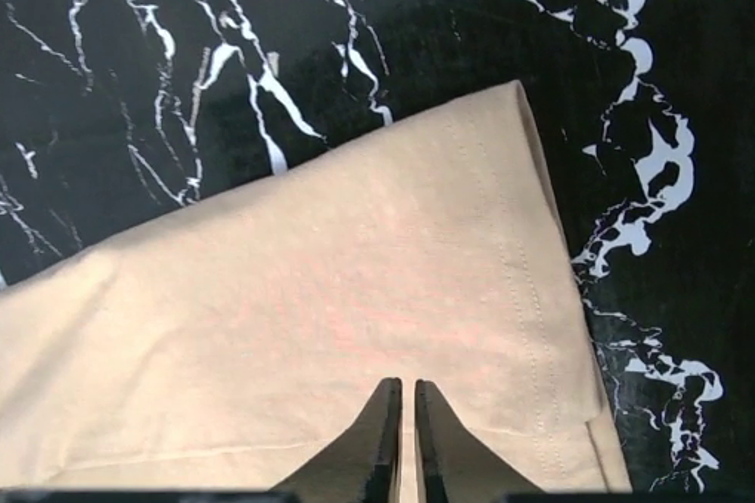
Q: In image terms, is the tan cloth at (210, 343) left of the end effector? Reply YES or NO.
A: YES.
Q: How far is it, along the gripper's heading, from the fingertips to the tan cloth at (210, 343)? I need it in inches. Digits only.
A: 3.1
